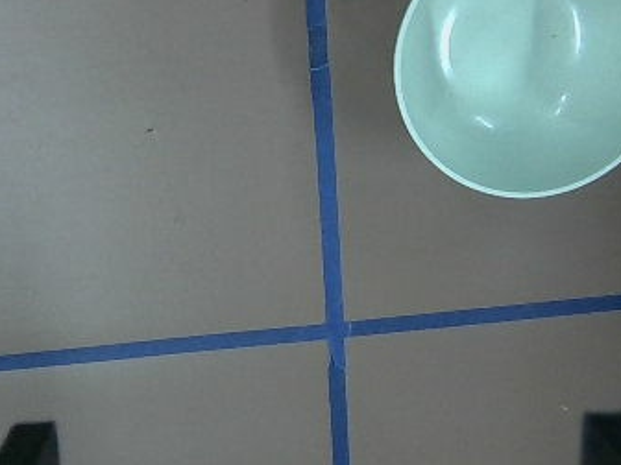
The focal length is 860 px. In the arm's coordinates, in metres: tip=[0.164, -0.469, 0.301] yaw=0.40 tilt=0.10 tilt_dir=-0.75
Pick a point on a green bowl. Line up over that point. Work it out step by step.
Green bowl: at (536, 45)
Going straight down, the gripper lands at: (251, 121)
Offset right in the picture ≈ 0.151 m
Offset up in the picture ≈ 0.038 m
Picture right, in the arm's axes = (cos(yaw), sin(yaw)) = (cos(0.40), sin(0.40)) = (0.921, 0.389)
Picture up, in the arm's axes = (-sin(yaw), cos(yaw)) = (-0.389, 0.921)
Move = offset right * picture right + offset up * picture up = 0.151 * (0.921, 0.389) + 0.038 * (-0.389, 0.921) = (0.124, 0.094) m
Target = tip + move = (0.164, -0.469) + (0.124, 0.094) = (0.288, -0.375) m
Length of the move = sqrt(0.124^2 + 0.094^2) = 0.156 m
Already lined up (within 0.02 m)? 0.156 >= 0.02, so no
